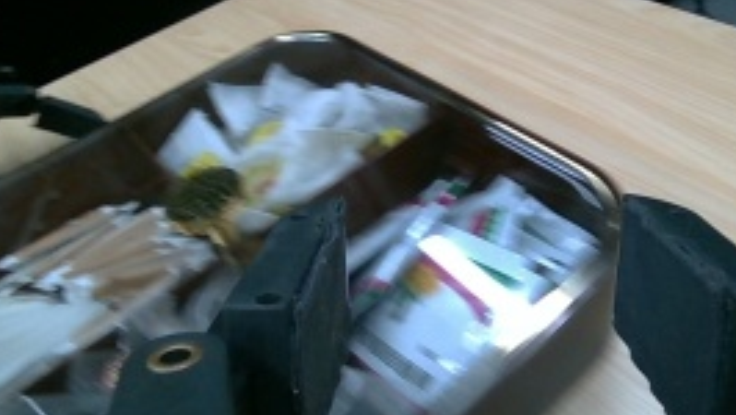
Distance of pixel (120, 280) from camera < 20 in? yes
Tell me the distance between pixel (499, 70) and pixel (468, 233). 7.9 in
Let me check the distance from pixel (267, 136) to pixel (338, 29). 8.2 in
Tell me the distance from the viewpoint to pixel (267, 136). 12.5 in
